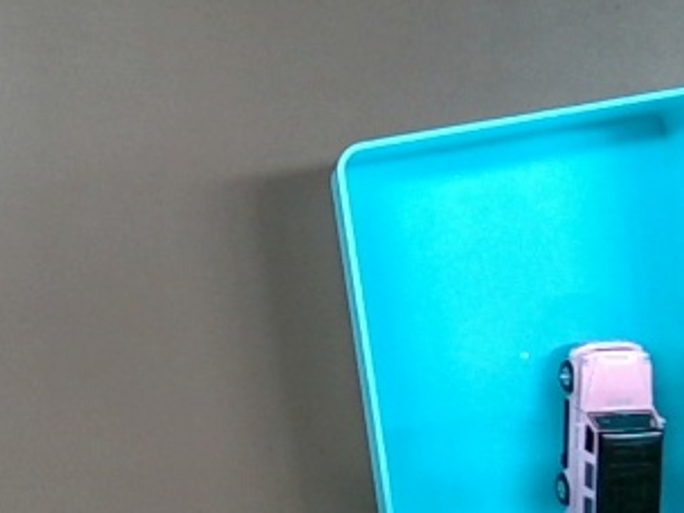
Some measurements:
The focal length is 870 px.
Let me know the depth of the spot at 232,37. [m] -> 0.546 metres
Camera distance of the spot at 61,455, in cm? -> 54.7 centimetres
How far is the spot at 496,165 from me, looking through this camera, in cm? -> 58.3 centimetres
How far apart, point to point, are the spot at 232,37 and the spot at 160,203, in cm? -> 11.2 centimetres
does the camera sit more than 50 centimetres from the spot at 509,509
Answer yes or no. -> Yes
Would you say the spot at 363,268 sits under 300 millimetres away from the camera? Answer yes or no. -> No
